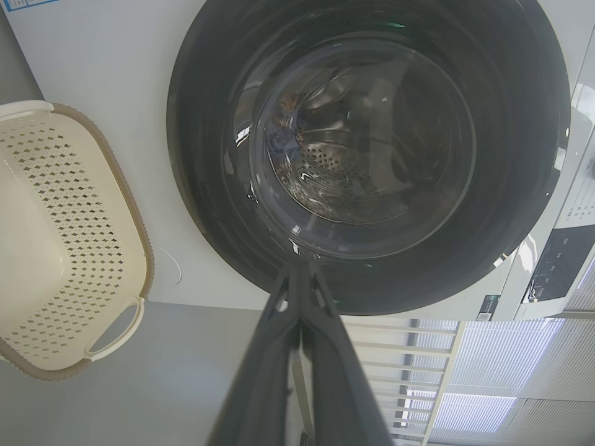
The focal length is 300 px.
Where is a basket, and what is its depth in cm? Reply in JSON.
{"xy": [34, 264], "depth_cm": 42.3}
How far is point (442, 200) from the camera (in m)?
0.399
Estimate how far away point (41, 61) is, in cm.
39.1
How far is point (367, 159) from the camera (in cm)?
41.1
